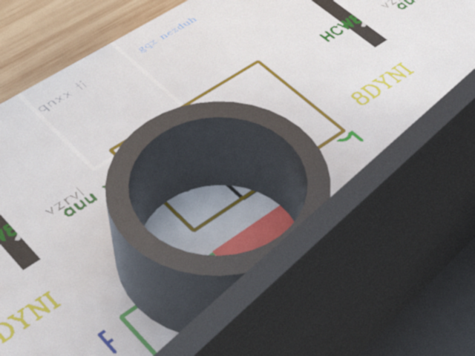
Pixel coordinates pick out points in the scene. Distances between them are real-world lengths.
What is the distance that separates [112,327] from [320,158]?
11.6 cm

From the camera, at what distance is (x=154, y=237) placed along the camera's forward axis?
0.440m

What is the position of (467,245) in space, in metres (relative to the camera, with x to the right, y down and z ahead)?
(0.105, 0.031, 0.493)

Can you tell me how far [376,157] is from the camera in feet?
1.222

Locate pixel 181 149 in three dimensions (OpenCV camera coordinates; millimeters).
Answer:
(-26, -13, 493)

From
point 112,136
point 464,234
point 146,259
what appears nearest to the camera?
point 146,259

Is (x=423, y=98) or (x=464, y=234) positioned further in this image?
(x=423, y=98)

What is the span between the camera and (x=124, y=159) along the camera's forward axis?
46.7 centimetres

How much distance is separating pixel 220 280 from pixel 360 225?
81 millimetres

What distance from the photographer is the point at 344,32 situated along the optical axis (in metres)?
0.589

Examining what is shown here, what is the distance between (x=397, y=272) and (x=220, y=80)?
0.572 ft

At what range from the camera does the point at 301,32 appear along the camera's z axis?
1.932 feet

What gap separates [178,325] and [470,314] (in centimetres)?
12.7

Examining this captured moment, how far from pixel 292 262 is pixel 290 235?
0.011 meters

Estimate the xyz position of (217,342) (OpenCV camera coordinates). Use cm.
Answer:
(-0.6, 5.0, 33.1)

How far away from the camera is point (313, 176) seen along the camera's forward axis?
1.511 ft

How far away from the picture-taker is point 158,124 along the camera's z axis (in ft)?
1.575

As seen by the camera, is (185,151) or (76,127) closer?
(185,151)

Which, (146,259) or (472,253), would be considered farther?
(472,253)

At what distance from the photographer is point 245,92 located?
560 millimetres

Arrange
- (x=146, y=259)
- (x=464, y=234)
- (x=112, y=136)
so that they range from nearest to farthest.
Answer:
(x=146, y=259), (x=464, y=234), (x=112, y=136)

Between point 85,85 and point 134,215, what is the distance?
137 millimetres

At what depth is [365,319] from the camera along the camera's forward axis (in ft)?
1.429
